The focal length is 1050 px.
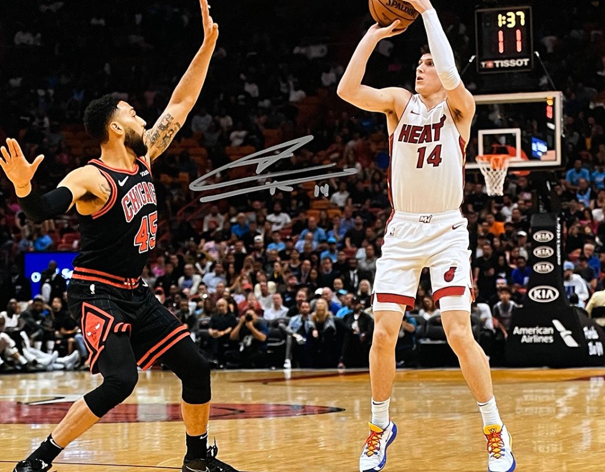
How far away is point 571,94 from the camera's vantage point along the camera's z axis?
75.8 feet

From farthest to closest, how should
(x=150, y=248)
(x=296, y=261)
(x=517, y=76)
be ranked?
(x=296, y=261), (x=517, y=76), (x=150, y=248)

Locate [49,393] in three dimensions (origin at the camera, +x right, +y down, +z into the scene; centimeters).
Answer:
(-289, 180, 1187)

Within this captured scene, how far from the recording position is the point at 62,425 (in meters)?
5.03

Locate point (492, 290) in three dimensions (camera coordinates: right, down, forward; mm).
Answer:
(3127, 890, 17254)

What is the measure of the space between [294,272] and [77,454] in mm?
11926

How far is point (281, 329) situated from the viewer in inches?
661

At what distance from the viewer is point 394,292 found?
588 centimetres

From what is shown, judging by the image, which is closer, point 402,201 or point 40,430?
point 402,201

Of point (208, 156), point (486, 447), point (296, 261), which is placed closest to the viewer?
point (486, 447)

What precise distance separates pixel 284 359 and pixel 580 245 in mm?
5486

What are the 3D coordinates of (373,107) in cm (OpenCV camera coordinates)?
(41, -74, 603)

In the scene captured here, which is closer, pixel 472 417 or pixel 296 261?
pixel 472 417

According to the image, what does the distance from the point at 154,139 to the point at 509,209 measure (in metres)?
14.7

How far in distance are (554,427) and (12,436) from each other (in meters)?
3.85

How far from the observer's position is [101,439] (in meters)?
7.23

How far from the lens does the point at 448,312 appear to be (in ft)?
19.0

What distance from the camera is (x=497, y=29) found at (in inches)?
581

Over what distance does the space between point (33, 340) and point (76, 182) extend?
12907 millimetres

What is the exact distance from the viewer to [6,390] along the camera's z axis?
12595 millimetres

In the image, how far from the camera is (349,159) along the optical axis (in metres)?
22.7

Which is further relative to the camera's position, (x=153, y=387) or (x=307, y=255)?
(x=307, y=255)

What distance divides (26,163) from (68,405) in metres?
5.80
